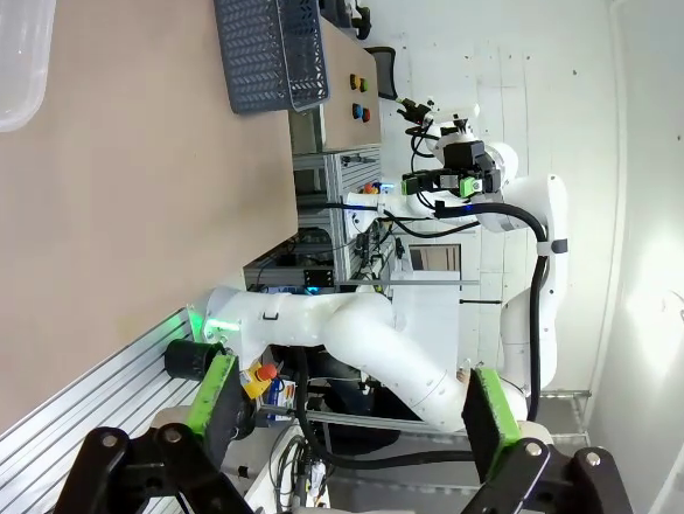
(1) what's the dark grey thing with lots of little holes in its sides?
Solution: it's a plastic basket.
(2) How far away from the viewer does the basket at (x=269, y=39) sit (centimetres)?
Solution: 66 centimetres, roughly.
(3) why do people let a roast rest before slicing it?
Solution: resting helps the meat hold on to its juices when you cut it.
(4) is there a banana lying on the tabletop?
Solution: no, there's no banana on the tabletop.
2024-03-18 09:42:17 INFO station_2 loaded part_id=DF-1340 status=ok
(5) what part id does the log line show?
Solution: the part id is DF-1340.
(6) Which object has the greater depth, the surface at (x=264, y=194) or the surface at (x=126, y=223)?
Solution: It would be the surface at (x=264, y=194).
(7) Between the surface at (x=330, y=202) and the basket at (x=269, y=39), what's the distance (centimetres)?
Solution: 120 centimetres or so.
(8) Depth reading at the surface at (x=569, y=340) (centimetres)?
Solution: Estimated at 316 centimetres.
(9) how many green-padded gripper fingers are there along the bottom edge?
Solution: there are two green-padded gripper fingers.
